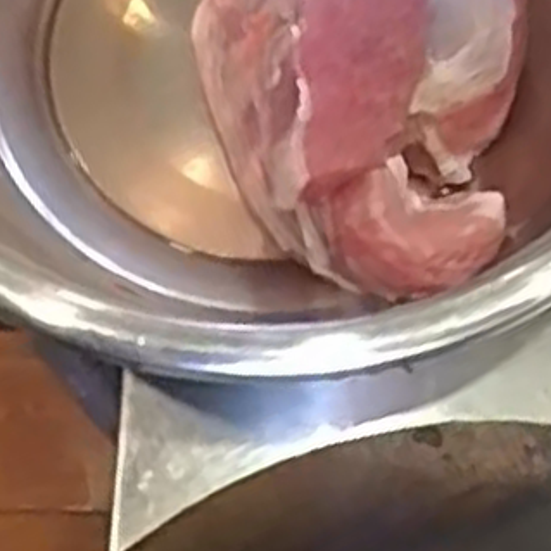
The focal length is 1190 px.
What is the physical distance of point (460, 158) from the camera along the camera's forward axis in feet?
1.391

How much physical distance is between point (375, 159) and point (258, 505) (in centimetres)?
10.8

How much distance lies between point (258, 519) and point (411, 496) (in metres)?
0.046

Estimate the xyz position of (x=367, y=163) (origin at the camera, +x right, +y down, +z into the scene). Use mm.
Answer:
(28, -34, 358)

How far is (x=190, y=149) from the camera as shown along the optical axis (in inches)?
18.95

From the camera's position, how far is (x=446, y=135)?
1.335ft

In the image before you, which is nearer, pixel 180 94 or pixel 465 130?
pixel 465 130

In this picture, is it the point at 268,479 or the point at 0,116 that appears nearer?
the point at 268,479

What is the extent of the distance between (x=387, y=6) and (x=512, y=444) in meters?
0.142

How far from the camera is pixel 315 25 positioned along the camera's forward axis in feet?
1.196

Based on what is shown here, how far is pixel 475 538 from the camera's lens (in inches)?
14.09

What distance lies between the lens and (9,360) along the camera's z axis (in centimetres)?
116.7

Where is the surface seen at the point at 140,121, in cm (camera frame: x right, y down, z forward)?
(-5.3, -6.1, 47.3)

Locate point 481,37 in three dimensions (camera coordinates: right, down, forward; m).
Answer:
(0.068, -0.079, 0.386)

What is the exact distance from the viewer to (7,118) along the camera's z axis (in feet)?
1.391

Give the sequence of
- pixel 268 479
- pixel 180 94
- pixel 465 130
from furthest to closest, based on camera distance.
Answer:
pixel 180 94 > pixel 465 130 > pixel 268 479

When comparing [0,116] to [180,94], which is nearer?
[0,116]

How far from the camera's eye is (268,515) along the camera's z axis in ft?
1.175

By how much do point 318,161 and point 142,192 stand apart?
150 millimetres

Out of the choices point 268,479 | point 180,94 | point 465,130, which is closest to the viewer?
point 268,479

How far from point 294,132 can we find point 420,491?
11.4 centimetres

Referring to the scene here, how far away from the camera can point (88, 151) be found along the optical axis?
47.5cm

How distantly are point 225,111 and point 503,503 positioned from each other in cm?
16.6
